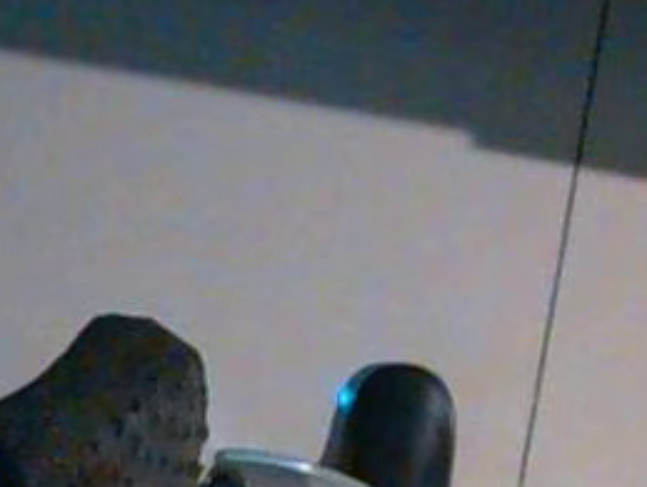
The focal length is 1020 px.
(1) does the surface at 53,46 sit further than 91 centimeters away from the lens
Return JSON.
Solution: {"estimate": false}
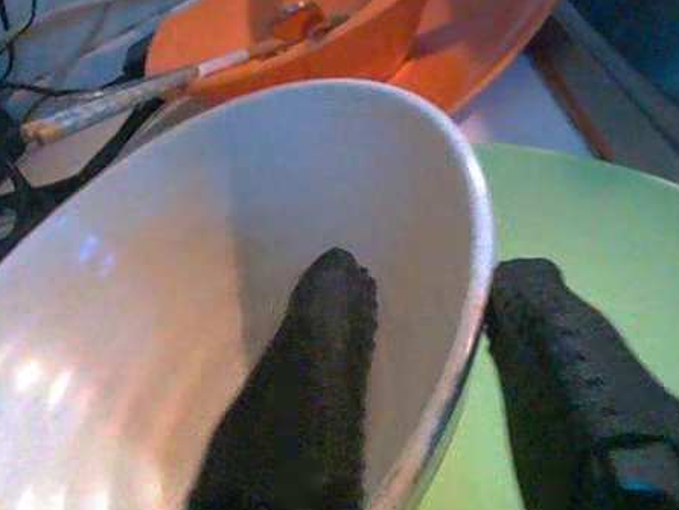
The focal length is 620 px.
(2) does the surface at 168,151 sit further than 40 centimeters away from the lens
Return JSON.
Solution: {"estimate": false}
